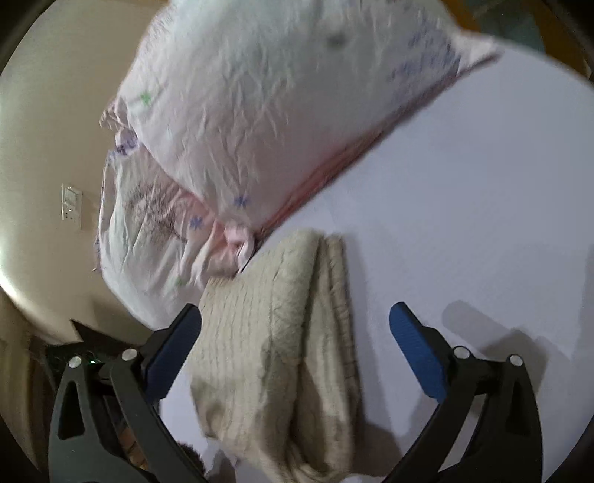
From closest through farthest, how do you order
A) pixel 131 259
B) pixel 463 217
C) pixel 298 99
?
pixel 463 217
pixel 298 99
pixel 131 259

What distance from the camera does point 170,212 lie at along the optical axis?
1.106ft

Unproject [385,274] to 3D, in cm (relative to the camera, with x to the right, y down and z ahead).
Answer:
(7.3, 2.4, 17.0)

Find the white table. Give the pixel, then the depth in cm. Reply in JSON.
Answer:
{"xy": [464, 208], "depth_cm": 13.1}

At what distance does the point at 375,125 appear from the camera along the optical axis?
8.35 inches

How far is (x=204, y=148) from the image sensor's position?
22.7 cm

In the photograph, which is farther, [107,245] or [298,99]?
[107,245]

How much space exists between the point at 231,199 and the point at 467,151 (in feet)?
0.898

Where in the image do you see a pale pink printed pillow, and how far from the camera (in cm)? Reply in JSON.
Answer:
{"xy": [260, 112], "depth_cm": 19.4}

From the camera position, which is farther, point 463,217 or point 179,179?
point 179,179

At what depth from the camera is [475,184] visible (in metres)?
0.126

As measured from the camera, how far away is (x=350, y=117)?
205 mm

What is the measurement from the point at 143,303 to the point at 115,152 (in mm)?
351

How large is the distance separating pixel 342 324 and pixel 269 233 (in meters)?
0.195

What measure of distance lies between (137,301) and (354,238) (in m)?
0.526

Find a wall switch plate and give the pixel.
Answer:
(71, 204)

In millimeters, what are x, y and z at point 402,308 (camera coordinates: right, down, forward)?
(52, 31, 96)

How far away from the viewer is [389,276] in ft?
0.547

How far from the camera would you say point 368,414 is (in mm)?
130

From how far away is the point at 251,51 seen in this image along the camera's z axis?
0.468 ft

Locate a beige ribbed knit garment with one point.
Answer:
(282, 353)
